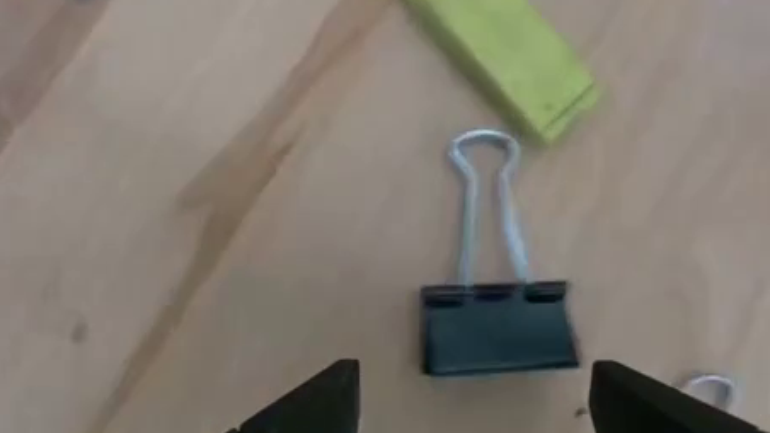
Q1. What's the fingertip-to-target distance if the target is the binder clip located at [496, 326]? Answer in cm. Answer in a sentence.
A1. It measures 2.0 cm.

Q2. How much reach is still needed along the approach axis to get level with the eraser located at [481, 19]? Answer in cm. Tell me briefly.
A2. Something like 4.6 cm.

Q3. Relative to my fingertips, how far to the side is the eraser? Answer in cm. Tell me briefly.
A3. 0.3 cm to the right or so.

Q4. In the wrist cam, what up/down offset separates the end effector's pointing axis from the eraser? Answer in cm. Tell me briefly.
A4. About 6.9 cm up.

